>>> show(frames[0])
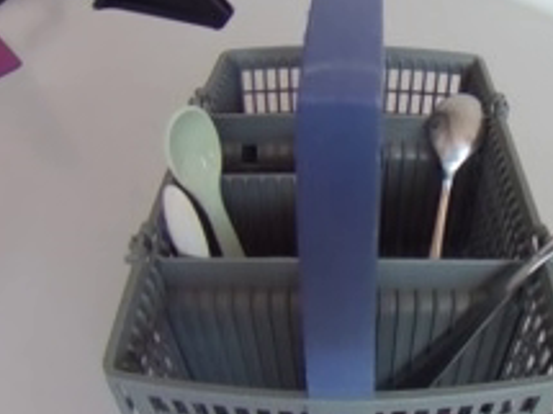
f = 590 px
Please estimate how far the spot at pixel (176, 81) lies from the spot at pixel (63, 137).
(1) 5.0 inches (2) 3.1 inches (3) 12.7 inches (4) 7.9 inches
1
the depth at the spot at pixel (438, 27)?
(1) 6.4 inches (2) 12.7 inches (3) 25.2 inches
3
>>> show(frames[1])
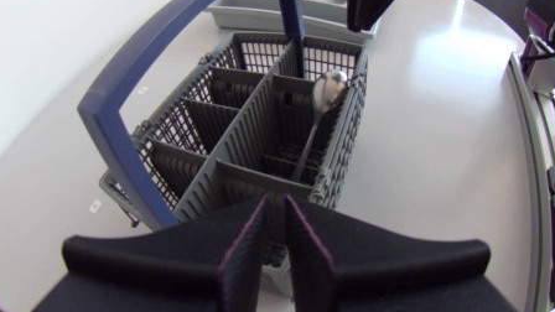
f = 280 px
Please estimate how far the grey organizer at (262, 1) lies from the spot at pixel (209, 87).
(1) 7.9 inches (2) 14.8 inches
2
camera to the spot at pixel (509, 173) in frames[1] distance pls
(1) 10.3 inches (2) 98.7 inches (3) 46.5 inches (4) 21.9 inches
1
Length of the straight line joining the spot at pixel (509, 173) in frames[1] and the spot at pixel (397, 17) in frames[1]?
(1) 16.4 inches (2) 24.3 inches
1
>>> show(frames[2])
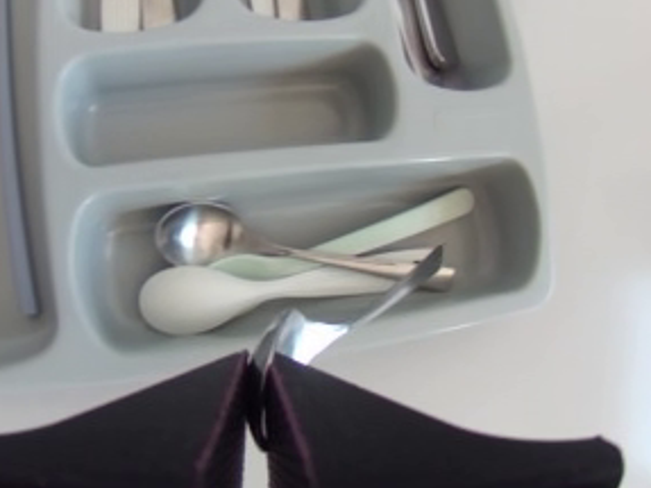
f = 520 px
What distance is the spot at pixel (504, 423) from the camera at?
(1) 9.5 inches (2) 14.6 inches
1
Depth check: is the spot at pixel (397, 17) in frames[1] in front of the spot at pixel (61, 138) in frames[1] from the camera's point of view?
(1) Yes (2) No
2
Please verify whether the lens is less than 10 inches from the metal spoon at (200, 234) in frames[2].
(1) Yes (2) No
1
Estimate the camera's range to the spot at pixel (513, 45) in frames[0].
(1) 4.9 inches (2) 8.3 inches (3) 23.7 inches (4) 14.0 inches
3
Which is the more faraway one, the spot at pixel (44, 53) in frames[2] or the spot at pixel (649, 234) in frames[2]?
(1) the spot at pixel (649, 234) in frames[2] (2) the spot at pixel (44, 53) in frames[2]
1
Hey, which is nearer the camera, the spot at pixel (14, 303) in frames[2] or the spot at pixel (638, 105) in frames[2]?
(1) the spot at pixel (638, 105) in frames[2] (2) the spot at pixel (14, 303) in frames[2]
2
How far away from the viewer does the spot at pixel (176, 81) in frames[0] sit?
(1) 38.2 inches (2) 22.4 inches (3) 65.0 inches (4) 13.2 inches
2
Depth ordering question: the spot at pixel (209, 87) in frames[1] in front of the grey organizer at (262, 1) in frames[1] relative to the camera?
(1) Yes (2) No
1
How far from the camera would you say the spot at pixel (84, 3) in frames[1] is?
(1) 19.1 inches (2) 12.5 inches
1
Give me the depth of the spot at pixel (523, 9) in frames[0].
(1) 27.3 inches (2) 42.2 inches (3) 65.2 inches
1
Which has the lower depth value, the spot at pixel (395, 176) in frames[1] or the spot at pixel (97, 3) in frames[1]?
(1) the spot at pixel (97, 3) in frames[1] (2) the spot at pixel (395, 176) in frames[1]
2
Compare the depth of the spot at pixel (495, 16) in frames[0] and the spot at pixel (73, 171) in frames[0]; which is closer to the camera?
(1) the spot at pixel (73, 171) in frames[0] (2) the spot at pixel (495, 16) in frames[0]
1
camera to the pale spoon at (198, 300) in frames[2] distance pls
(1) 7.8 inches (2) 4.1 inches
1
